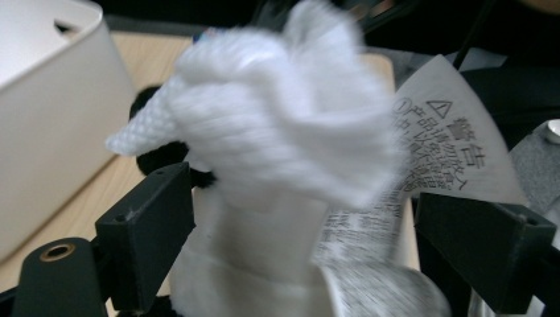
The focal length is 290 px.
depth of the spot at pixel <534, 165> ~1168 millimeters.
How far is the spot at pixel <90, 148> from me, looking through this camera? ~316 millimeters.
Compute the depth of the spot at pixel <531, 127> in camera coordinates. ~405 millimeters.
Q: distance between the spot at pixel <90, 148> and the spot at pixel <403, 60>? ~1465 millimeters.
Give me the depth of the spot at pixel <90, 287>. ~50 millimeters.
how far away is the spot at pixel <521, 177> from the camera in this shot ~1139 millimeters.
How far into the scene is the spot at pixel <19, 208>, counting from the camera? ~270 millimeters.
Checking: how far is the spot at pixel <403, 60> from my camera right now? ~1426 millimeters.
